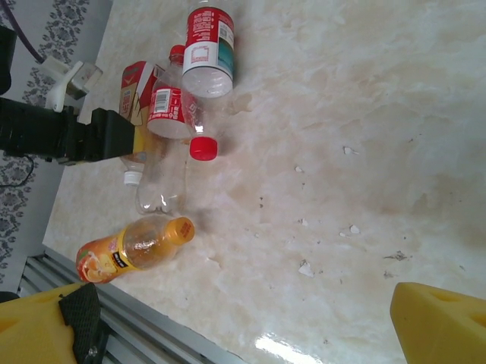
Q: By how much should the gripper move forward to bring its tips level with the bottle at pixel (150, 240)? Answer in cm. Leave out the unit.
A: 21.6
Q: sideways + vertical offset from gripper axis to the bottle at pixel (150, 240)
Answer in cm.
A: left by 10.7 / down by 13.6
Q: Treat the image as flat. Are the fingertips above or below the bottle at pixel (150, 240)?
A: below
